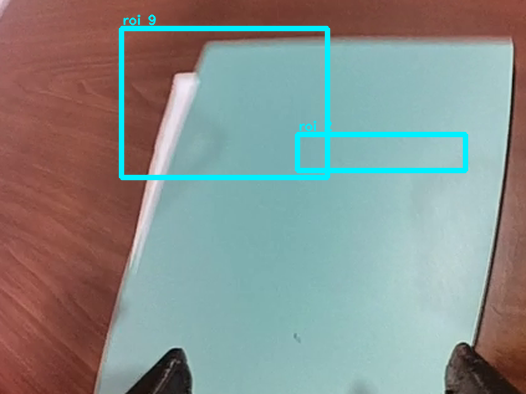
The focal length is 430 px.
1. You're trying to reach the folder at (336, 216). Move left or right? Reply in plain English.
Right, I think.
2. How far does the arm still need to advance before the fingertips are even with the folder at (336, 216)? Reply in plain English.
About 15.0 cm.
